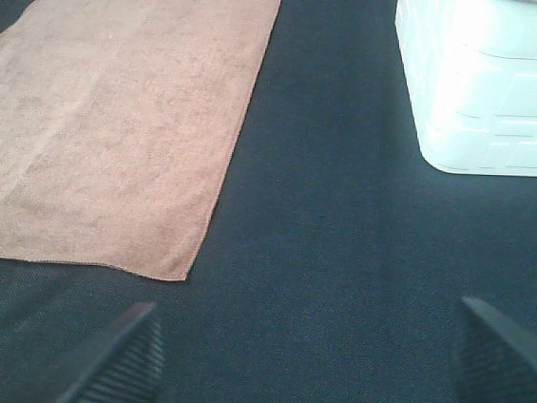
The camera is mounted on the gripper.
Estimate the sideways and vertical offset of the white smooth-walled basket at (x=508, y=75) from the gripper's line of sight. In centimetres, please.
16.6 cm right / 3.8 cm up
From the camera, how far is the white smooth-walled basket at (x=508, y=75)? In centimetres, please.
approximately 37.7 cm
